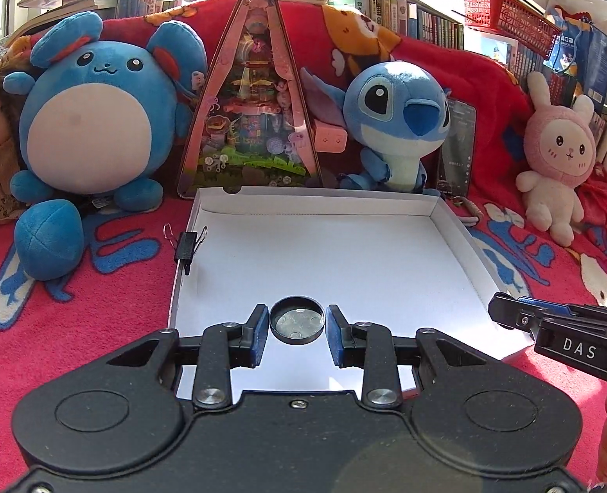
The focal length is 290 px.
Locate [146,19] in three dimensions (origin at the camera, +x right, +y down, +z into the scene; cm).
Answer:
(-18.7, -27.1, 23.0)

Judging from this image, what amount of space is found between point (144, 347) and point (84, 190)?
275 millimetres

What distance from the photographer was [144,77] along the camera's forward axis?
0.23 metres

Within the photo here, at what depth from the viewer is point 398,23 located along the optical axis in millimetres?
359

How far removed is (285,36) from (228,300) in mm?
246

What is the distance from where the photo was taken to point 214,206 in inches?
12.19

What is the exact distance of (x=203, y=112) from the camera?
0.27m

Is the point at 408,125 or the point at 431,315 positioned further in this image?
the point at 408,125

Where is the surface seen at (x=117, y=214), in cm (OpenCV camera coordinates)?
(-22.0, -3.8, 29.5)

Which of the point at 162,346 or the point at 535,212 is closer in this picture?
the point at 162,346

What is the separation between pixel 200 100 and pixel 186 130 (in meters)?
0.05

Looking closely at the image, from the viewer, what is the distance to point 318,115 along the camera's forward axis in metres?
0.35

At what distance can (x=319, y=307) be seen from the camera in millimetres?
169

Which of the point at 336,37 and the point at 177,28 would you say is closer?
the point at 177,28

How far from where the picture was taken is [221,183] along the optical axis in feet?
1.09

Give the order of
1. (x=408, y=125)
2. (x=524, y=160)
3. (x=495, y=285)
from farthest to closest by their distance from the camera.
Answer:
(x=524, y=160) → (x=408, y=125) → (x=495, y=285)

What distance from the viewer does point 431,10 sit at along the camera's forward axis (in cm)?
34.2

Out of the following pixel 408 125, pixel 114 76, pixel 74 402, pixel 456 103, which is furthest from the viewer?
pixel 456 103

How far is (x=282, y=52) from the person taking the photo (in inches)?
9.33

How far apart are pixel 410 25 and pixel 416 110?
9.40 inches

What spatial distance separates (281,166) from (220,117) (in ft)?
0.30

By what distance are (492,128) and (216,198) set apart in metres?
0.47

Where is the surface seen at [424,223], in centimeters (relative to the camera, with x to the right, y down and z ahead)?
(15.7, -2.9, 35.7)
